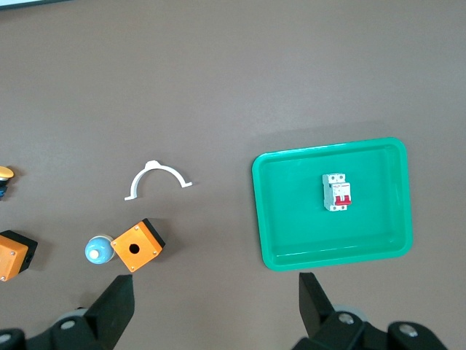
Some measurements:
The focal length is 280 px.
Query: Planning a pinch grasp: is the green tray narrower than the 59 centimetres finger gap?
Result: Yep
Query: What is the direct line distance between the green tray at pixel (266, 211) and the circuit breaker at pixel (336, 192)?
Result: 15.4 centimetres
